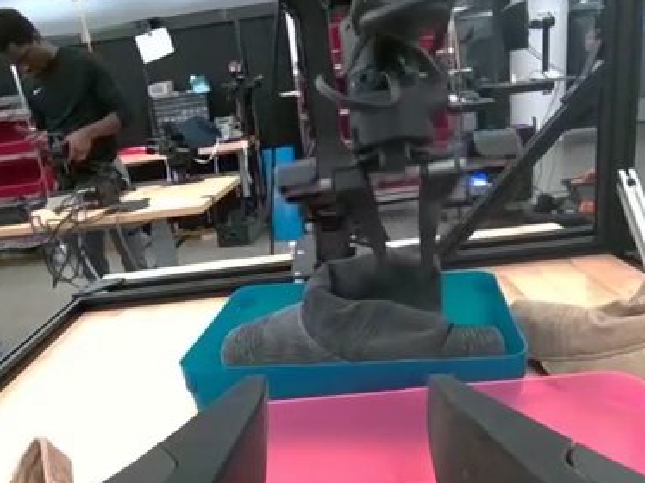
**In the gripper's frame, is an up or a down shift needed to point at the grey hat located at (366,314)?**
down

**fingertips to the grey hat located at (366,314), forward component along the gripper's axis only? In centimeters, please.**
30.9 cm

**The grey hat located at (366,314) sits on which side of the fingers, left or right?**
right

